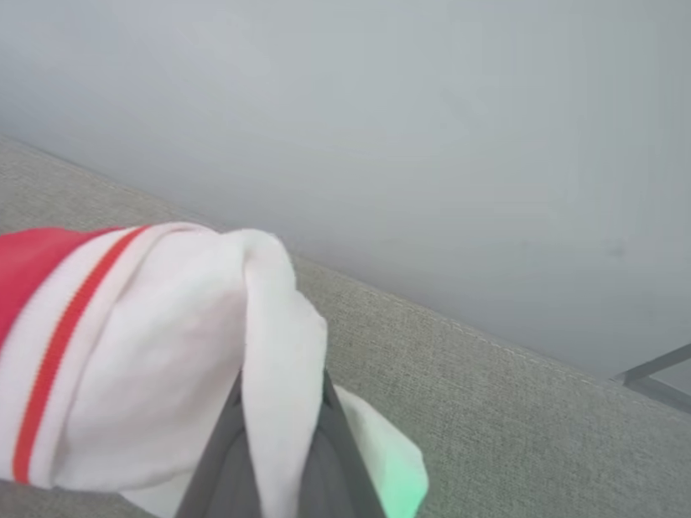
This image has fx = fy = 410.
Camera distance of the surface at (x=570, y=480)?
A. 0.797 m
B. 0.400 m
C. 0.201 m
C
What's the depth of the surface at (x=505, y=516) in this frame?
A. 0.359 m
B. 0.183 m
B
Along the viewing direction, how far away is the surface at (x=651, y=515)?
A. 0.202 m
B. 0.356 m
A
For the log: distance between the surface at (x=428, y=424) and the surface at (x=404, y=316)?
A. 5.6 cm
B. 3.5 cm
A
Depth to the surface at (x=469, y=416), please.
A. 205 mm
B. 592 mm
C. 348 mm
A
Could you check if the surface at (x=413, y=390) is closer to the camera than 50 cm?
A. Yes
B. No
A
